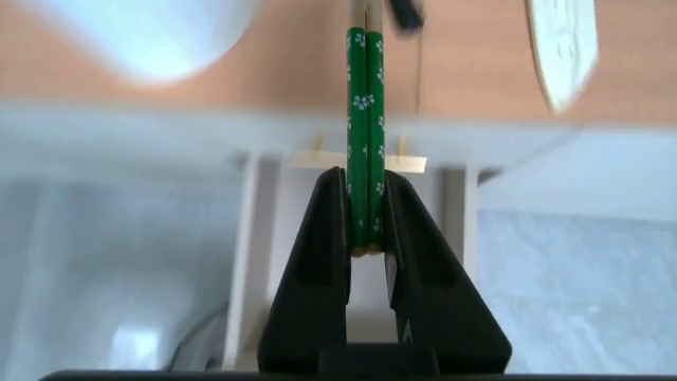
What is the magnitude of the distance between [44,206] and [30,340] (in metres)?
0.421

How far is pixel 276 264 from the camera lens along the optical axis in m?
0.658

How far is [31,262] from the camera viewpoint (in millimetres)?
1097

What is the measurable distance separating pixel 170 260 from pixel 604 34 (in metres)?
1.126

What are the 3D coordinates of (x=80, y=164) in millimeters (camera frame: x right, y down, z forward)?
(-477, -45, 639)

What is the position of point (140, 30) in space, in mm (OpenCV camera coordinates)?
(-128, -103, 224)

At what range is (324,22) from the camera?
0.299m

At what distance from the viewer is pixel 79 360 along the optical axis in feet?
3.472

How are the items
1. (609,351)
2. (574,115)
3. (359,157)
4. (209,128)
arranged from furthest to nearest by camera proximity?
1. (609,351)
2. (209,128)
3. (574,115)
4. (359,157)

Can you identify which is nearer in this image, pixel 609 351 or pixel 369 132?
pixel 369 132

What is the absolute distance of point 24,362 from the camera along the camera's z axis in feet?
3.537

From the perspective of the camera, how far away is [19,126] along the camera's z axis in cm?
41.3

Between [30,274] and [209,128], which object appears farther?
[30,274]

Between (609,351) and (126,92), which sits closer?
(126,92)

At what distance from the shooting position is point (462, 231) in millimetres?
525

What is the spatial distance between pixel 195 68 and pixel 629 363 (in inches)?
47.86

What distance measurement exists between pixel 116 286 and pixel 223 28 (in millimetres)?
1098

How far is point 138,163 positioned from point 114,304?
27.37 inches

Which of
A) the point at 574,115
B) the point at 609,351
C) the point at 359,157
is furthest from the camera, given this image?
the point at 609,351

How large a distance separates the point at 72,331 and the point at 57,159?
762 mm

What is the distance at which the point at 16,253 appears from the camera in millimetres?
1048

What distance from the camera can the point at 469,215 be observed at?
1.721ft

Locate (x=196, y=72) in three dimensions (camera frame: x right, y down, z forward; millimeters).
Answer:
(-115, -96, 283)
